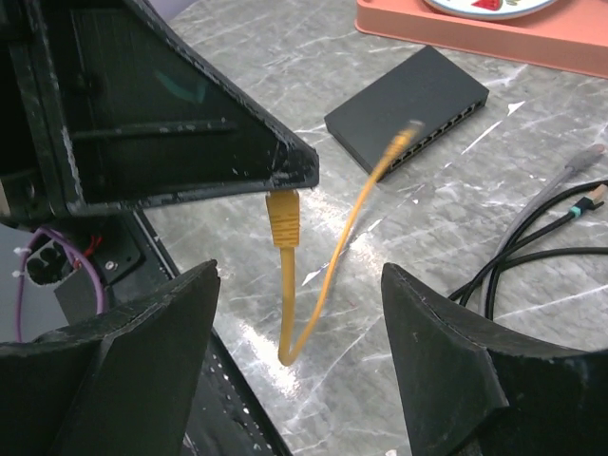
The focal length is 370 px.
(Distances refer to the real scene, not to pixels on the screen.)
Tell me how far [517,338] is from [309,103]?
45.1 cm

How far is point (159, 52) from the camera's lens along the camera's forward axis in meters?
0.115

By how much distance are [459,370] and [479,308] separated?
0.310m

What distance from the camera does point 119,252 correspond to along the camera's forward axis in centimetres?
45.0

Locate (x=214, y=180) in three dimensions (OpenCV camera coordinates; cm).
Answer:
(-3.5, -1.6, 13.3)

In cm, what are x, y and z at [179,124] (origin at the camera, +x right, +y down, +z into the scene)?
(-4.4, -3.3, 12.3)

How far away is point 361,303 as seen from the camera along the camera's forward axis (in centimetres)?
37.6

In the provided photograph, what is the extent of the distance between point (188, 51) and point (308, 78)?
0.415 m

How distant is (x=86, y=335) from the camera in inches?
2.99

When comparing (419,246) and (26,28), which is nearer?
(26,28)

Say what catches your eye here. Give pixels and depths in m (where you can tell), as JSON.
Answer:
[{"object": "short yellow cable", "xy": [327, 285]}, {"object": "black switch", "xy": [408, 100], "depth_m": 0.426}]

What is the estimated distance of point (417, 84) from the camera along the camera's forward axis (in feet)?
1.415

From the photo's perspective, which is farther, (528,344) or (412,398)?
(412,398)

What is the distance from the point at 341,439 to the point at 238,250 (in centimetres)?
21.9

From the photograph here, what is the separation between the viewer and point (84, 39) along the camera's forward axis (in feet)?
0.357

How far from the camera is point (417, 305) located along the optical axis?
0.098 meters

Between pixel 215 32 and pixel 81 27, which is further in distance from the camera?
pixel 215 32

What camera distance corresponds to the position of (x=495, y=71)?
0.445 m
